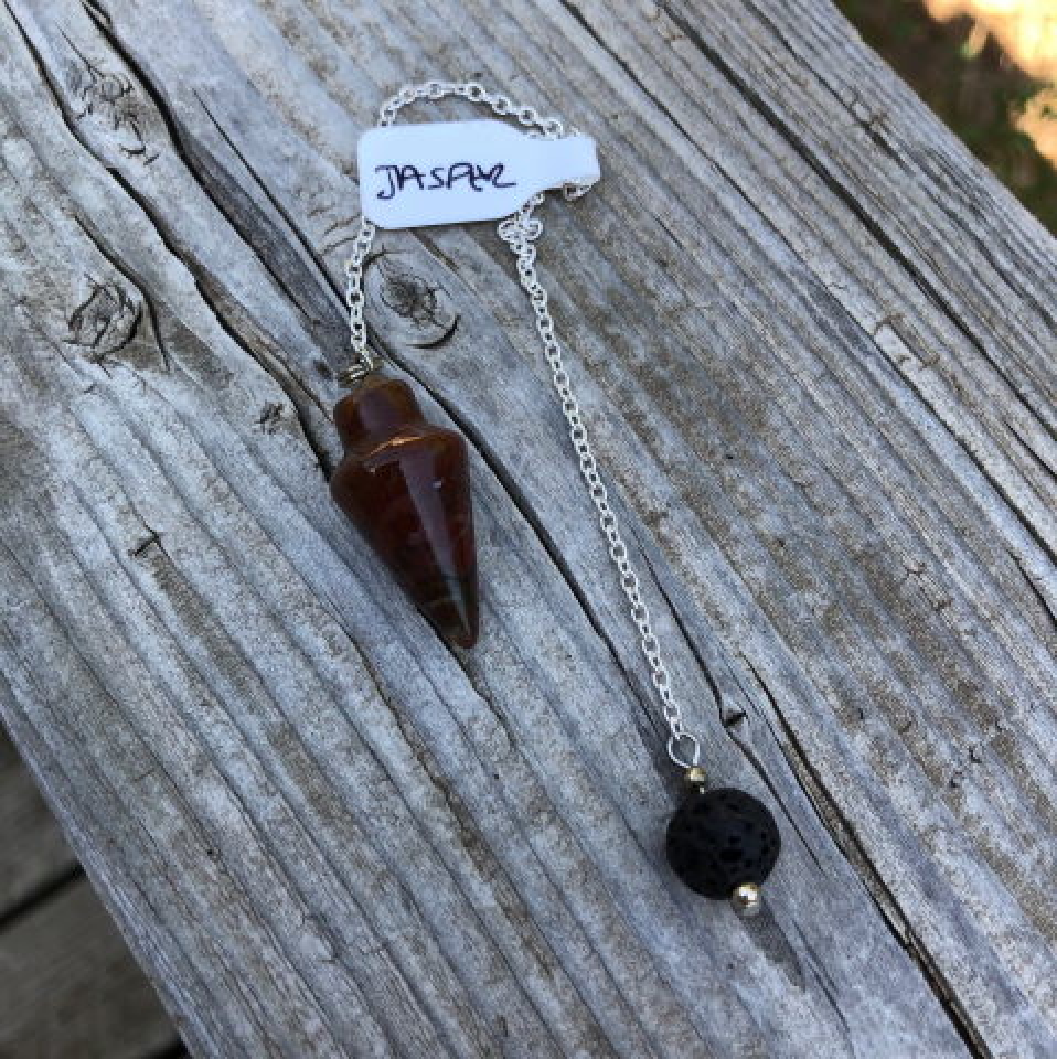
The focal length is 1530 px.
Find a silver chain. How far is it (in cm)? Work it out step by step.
Position in the image: (552, 354)
Edge pixels: (413, 89), (691, 764)
Size in the image = √((691 − 413)² + (764 − 89)²) = 730 px
Actual size ≈ 10.4 cm
Distance = focal length × actual size ÷ size in the image = 1530 × 10.4 ÷ 730 = 21.8 cm
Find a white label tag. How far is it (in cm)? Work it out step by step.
Position in the image: (462, 170)
Edge pixels: (360, 179), (596, 159)
Size in the image = √((596 − 360)² + (179 − 159)²) = 237 px
Actual size ≈ 3.5 cm
Distance = focal length × actual size ÷ size in the image = 1530 × 3.5 ÷ 237 = 22.6 cm
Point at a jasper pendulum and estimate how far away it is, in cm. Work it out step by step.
Position in the image: (438, 479)
Edge pixels: (385, 102), (749, 916)
Size in the image = √((749 − 385)² + (916 − 102)²) = 892 px
Actual size ≈ 11.5 cm
Distance = focal length × actual size ÷ size in the image = 1530 × 11.5 ÷ 892 = 19.7 cm
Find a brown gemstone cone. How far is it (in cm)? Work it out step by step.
Position in the image: (411, 501)
Edge pixels: (365, 382), (468, 645)
Size in the image = √((468 − 365)² + (645 − 382)²) = 282 px
Actual size ≈ 3.6 cm
Distance = focal length × actual size ÷ size in the image = 1530 × 3.6 ÷ 282 = 19.5 cm
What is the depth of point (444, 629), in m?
0.198
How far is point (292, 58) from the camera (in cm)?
22.5
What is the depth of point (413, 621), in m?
0.201
